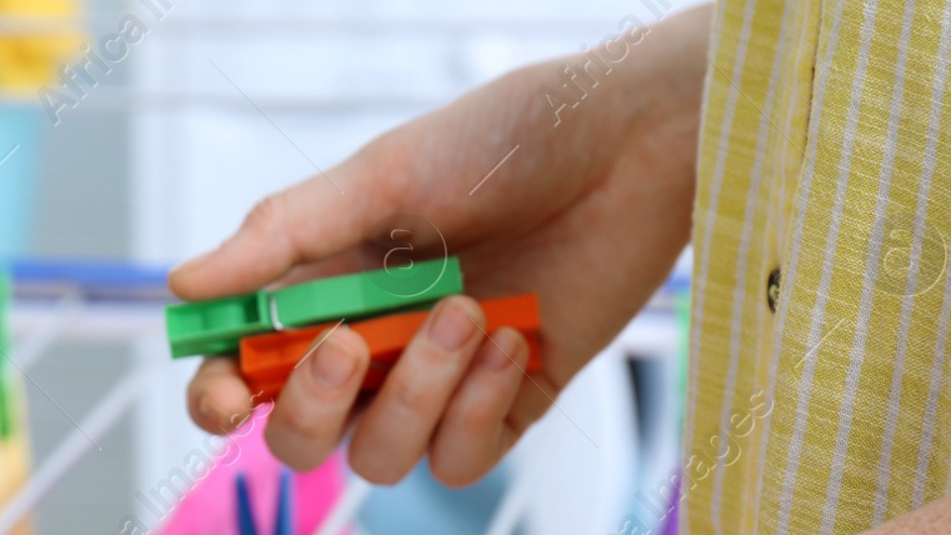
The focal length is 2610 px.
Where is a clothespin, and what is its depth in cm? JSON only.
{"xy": [380, 341], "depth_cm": 69.7}
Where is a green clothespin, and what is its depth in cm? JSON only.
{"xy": [308, 305], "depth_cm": 68.6}
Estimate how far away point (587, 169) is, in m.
0.738
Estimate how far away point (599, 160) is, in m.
0.738
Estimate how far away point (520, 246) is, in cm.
76.2
